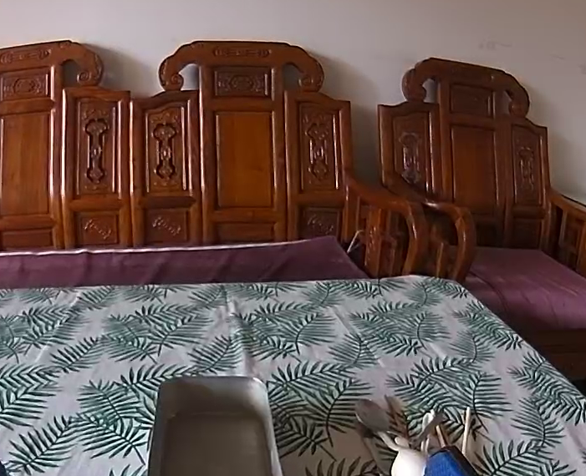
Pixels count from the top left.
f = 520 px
Q1. what depth is pixel 473,233 at
Answer in m.
A1. about 1.15 metres

Q2. what depth is pixel 144,95 at
Answer in m.
A2. about 1.57 metres

Q3. what depth is pixel 305,145 at
Answer in m.
A3. about 1.64 metres

Q4. what depth is pixel 138,176 at
Answer in m.
A4. about 1.55 metres

Q5. what depth is pixel 456,31 at
Answer in m.
A5. about 1.71 metres

Q6. what depth is pixel 457,68 at
Answer in m.
A6. about 1.70 metres

Q7. Tell me the distance from the viewpoint to pixel 550,331. Answer in m.
A7. about 1.21 metres

